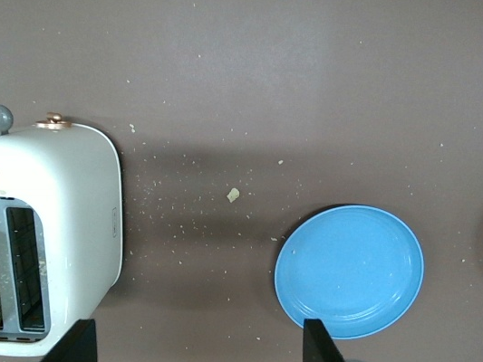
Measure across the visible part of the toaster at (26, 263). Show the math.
Real size ≈ 22.7 cm
Edge pixels: (26, 128), (26, 356)
Apparent size = 356 − 128 = 228 px
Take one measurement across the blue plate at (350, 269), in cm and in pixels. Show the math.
Real size ≈ 19.3 cm
Edge pixels: (283, 247), (416, 295)
Apparent size = √((416 − 283)² + (295 − 247)²) = 141 px
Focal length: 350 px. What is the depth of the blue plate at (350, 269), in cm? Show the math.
Depth = focal length × real size ÷ apparent size = 350 × 19.3 ÷ 141 = 47.9 cm
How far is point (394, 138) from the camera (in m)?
0.442
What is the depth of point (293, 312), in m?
0.490
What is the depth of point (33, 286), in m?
0.361
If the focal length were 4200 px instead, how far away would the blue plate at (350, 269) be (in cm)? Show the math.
Depth = focal length × real size ÷ apparent size = 4200 × 19.3 ÷ 141 = 574.9 cm
